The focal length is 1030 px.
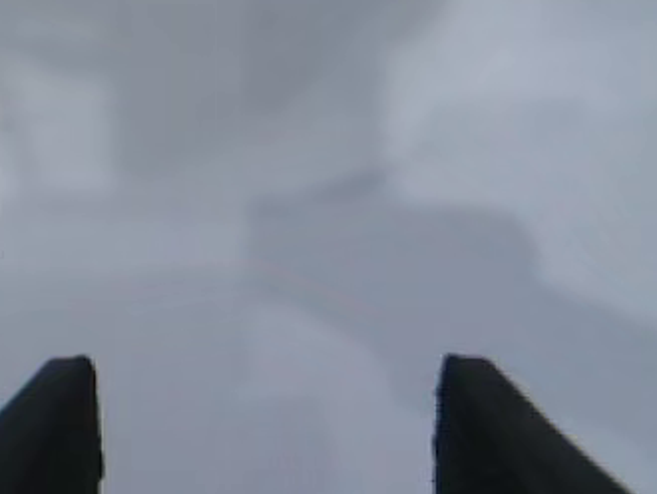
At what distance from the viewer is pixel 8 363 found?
192mm

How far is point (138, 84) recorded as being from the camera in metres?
0.18

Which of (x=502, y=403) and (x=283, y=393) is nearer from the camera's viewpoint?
(x=502, y=403)

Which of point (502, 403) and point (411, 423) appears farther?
point (411, 423)

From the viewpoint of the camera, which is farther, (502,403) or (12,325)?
(12,325)

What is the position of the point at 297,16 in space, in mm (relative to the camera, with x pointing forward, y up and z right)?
(175, 39, -5)

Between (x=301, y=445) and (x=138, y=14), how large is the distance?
83 mm

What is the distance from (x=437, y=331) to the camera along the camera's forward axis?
0.18 metres

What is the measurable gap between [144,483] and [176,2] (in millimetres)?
89

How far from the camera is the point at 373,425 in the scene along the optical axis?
7.46 inches

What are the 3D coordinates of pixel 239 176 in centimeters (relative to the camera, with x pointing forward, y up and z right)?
(18.1, 1.3, -1.6)

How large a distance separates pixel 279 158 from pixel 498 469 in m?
0.09

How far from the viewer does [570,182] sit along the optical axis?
178 millimetres

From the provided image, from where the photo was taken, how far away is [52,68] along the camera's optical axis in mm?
179

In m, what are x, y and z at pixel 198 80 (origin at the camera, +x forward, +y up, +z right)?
(0.178, 0.029, -0.023)

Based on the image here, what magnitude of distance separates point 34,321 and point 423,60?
0.09 metres

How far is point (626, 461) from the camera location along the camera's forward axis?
0.19 m

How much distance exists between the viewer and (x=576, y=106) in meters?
0.17

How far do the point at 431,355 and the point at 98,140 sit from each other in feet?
0.23

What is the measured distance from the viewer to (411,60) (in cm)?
17.5

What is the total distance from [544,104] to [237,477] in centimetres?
8.8
